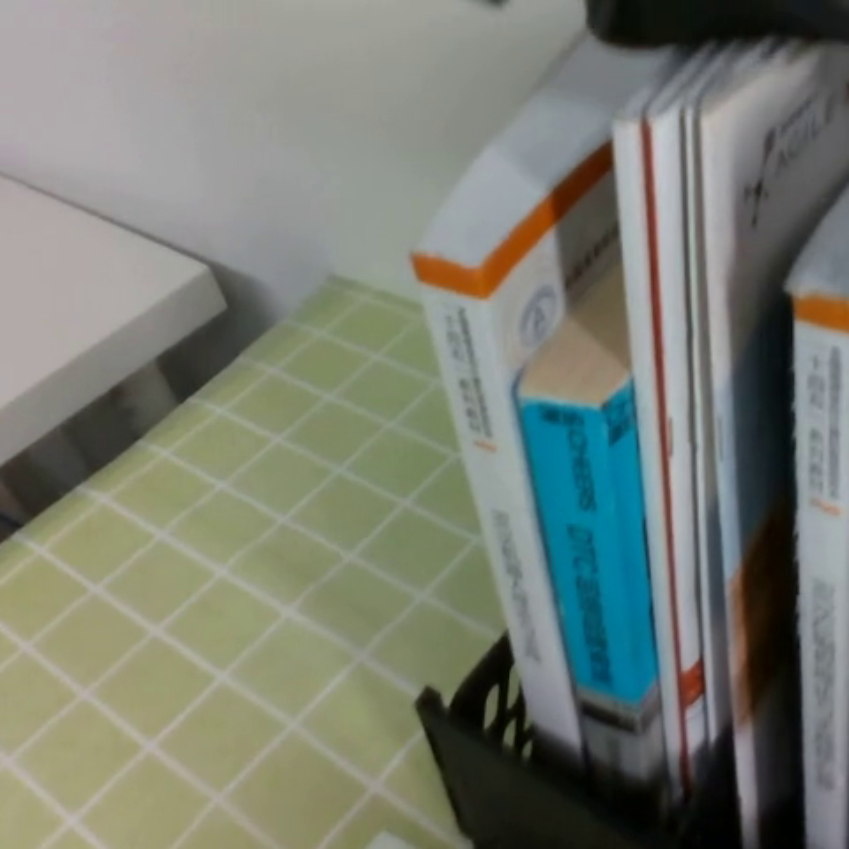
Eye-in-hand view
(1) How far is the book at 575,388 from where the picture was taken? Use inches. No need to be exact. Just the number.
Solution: 9
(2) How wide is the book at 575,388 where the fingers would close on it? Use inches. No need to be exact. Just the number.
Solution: 1
